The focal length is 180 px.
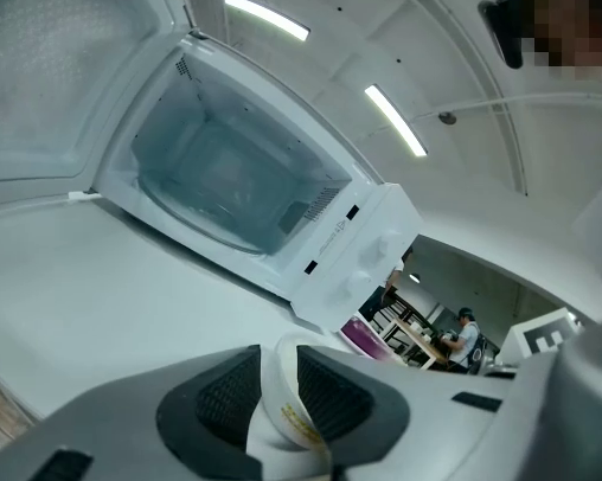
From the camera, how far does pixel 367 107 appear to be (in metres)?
3.00

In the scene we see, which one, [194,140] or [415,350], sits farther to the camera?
[415,350]

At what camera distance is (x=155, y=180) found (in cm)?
24.6

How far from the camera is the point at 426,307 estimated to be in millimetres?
4418

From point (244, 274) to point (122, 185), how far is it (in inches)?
7.78

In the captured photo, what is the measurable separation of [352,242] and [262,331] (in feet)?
0.54

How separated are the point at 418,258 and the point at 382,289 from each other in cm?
347.8

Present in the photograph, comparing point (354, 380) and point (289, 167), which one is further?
point (289, 167)

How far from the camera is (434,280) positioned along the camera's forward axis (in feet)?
13.93

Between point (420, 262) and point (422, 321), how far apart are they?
264.7 cm

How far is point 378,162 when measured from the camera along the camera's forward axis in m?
4.14

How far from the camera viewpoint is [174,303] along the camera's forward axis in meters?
0.14

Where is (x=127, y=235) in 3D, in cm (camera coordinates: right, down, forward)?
(-20.6, -1.1, 15.8)

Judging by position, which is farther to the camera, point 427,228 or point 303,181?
point 427,228

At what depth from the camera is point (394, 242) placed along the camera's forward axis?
0.795ft

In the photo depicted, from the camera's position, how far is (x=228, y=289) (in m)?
0.22

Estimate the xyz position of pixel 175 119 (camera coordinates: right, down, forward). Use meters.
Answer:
(-0.222, -0.233, 0.254)

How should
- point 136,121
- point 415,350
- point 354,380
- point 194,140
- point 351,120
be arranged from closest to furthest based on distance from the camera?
point 354,380
point 136,121
point 194,140
point 415,350
point 351,120

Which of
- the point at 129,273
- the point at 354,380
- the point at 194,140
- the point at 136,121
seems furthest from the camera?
the point at 194,140

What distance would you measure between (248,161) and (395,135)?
3790 mm

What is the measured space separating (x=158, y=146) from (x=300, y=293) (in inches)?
14.65

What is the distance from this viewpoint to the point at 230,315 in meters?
0.18

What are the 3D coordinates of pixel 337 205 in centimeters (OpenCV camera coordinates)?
(5.1, -4.9, 25.1)
